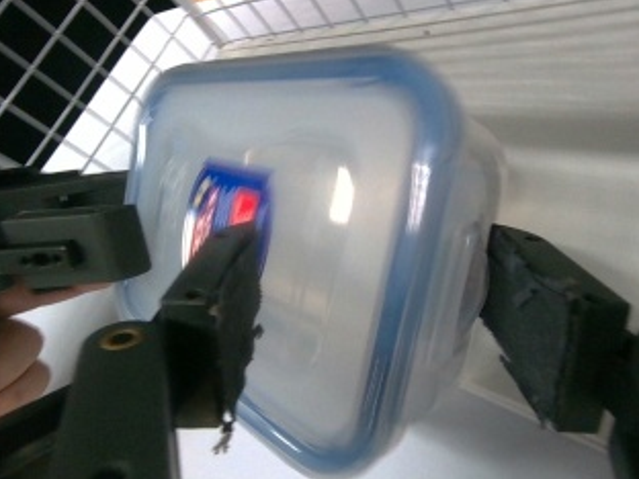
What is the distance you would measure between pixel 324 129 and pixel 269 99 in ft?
0.07

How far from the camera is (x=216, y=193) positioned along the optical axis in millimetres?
118

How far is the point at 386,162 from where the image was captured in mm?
73

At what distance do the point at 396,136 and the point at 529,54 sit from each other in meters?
0.13

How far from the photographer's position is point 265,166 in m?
0.10

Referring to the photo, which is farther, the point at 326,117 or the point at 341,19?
the point at 341,19

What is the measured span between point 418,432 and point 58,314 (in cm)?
26.6

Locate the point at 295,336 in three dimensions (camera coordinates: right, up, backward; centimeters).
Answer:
(-0.5, -2.0, -9.4)

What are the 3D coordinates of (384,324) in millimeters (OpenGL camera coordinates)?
(11, -15, -78)

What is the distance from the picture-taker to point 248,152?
0.10 meters

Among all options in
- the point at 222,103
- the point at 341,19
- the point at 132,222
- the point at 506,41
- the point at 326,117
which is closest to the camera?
the point at 326,117

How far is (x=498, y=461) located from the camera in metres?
0.12

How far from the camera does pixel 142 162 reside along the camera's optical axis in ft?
0.53

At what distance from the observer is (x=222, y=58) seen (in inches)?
12.50

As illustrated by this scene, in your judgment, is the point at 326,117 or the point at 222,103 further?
the point at 222,103

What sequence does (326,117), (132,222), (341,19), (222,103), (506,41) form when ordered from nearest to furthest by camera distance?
(326,117) < (222,103) < (132,222) < (506,41) < (341,19)

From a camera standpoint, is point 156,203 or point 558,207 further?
point 156,203

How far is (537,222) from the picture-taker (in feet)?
0.45

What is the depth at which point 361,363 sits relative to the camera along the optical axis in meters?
0.08

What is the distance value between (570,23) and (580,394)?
0.15m

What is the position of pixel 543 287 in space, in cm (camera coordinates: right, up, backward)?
(3.7, -0.8, -7.3)

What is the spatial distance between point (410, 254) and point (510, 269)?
25 mm

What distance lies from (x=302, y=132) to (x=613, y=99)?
113 mm
